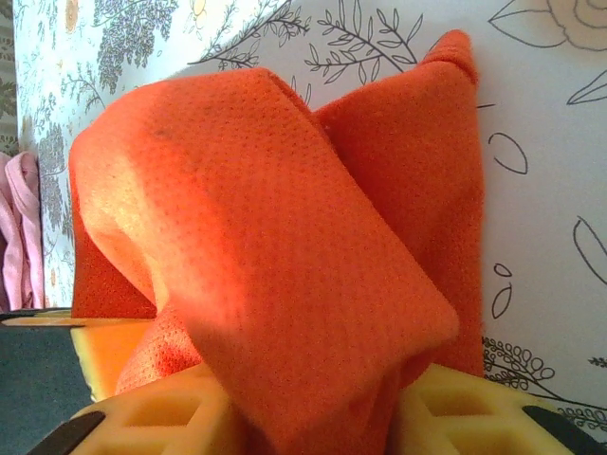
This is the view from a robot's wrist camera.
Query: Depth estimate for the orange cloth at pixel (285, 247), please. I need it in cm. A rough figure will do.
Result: 7 cm
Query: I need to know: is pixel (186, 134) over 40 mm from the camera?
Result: yes
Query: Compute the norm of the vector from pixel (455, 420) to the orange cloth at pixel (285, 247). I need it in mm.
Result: 40 mm
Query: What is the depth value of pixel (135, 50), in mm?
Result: 210 mm
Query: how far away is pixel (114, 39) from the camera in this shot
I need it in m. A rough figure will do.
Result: 0.23 m
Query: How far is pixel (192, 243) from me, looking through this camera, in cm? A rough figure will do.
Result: 6 cm
